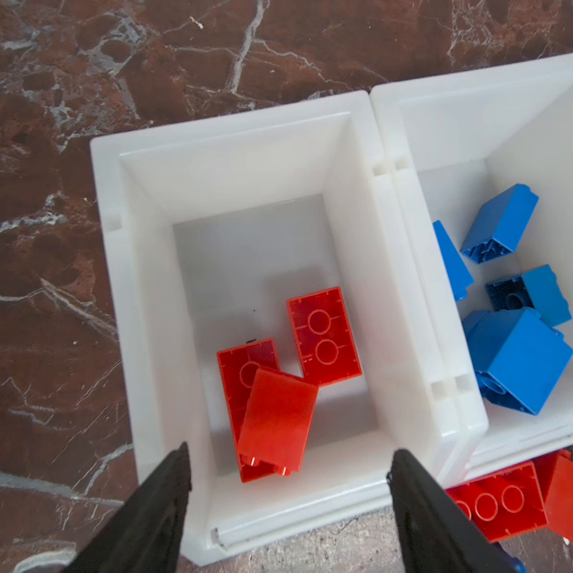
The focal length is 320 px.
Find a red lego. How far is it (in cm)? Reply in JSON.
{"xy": [325, 344], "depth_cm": 18.0}
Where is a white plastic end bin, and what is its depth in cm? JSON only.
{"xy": [249, 207], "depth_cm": 21.0}
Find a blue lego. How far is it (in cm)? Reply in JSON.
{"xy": [493, 237], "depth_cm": 18.6}
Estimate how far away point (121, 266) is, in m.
0.125
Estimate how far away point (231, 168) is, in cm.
15.9
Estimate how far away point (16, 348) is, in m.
0.191
